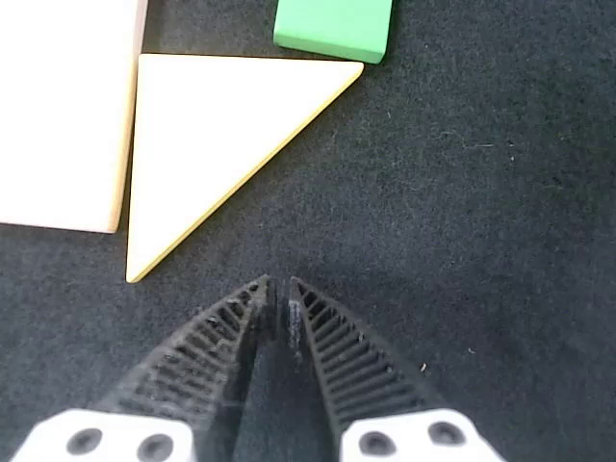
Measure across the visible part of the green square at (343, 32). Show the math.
Real size ~ 3.5 cm
Edges: (273, 32), (388, 32)
Size in the image = 388 - 273 = 115 px
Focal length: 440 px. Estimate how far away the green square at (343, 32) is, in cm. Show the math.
Distance from the camera = focal length * real size / size in the image = 440 * 3.5 / 115 = 13.4 cm
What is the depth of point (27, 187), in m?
0.131
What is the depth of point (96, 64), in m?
0.134
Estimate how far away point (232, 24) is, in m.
0.140
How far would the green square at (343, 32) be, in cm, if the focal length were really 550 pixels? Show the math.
Distance from the camera = focal length * real size / size in the image = 550 * 3.5 / 115 = 16.7 cm
